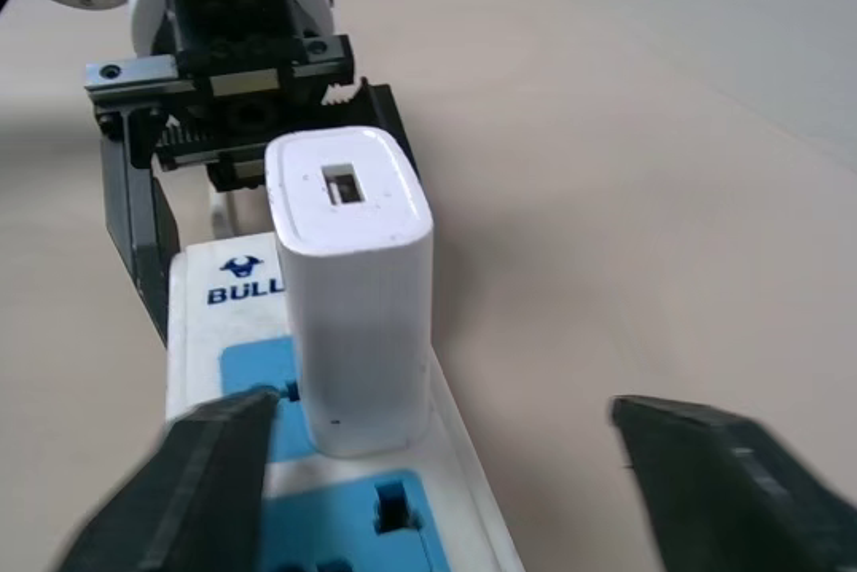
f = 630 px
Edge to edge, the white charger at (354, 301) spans 23 millimetres.
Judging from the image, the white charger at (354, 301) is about 62 millimetres long.
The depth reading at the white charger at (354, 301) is 99 millimetres.
